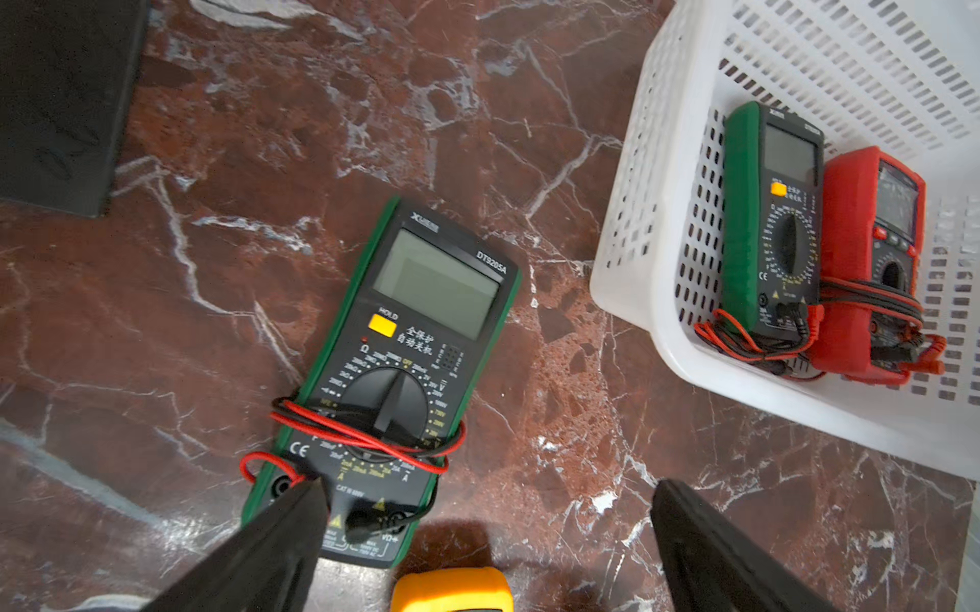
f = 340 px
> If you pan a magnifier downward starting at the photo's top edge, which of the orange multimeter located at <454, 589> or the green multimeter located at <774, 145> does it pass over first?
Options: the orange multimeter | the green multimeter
the green multimeter
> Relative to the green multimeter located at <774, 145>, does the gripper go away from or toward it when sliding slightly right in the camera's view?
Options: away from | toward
toward
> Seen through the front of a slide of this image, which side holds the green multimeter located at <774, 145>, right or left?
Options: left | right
right
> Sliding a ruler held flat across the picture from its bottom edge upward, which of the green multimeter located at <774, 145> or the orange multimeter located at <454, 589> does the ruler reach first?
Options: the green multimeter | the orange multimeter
the orange multimeter
